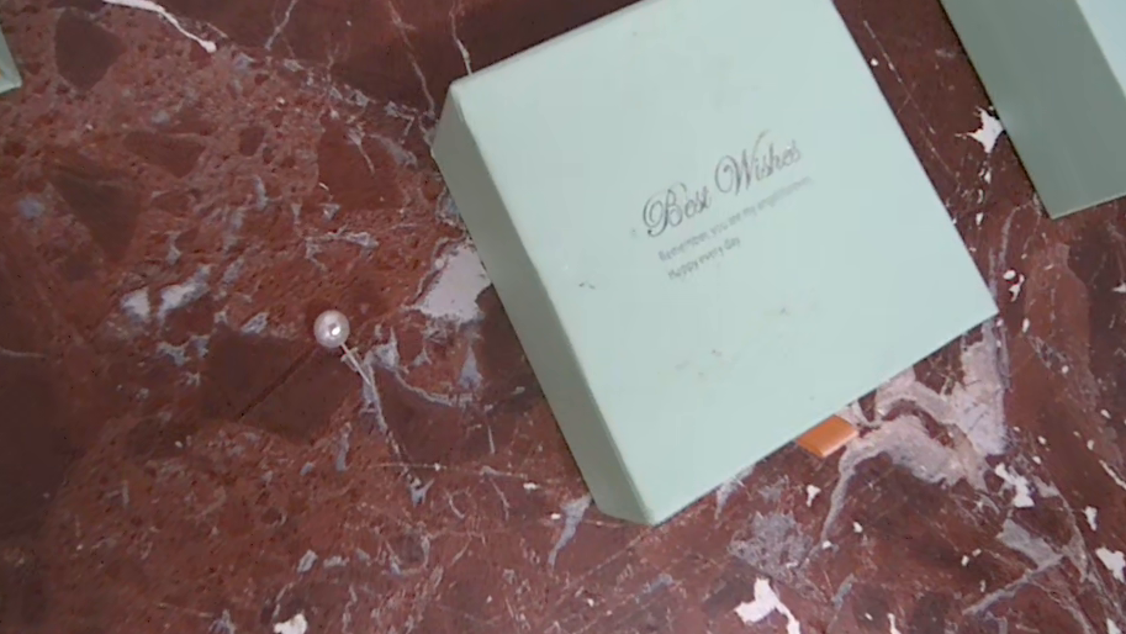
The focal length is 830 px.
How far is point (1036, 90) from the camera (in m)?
0.22
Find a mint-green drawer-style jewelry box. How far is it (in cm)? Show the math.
Pixel: (722, 251)
Edges: (602, 19), (806, 428)
Size in the image = √((806 − 602)² + (428 − 19)²) = 457 px
True size ≈ 9.0 cm
Distance from the camera = focal length × true size ÷ size in the image = 830 × 9.0 ÷ 457 = 16.3 cm
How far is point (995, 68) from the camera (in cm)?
23.0
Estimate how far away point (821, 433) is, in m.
0.19
